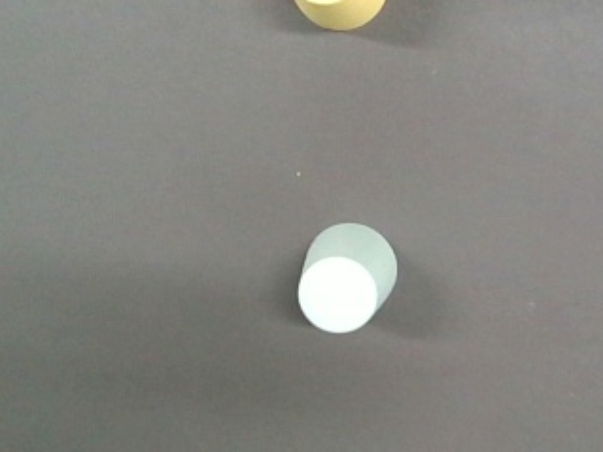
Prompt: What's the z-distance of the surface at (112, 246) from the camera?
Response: Its depth is about 64.2 centimeters.

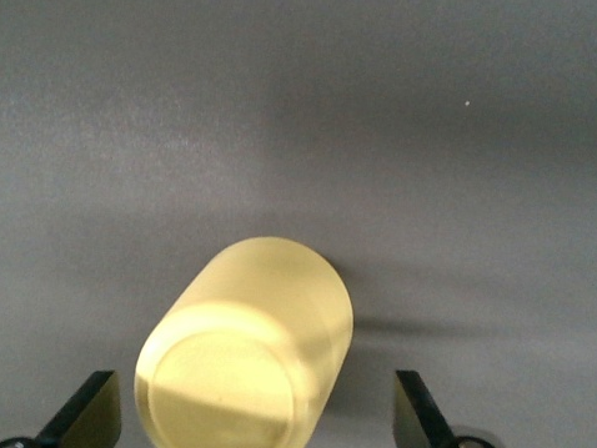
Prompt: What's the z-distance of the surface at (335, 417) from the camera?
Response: Its depth is about 22.8 centimeters.

